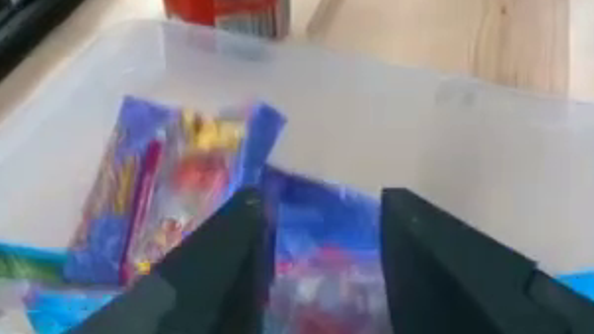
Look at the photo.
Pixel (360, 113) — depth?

Around 0.224 meters.

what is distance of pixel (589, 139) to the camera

0.241 meters or so.

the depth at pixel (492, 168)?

Depth: 0.221 meters.

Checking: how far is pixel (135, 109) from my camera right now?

The depth is 0.238 meters.

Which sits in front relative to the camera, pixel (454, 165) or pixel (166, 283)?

Pixel (166, 283) sits closer.

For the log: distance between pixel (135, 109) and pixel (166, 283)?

About 0.176 meters apart.

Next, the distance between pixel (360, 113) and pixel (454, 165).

I get 0.036 meters.

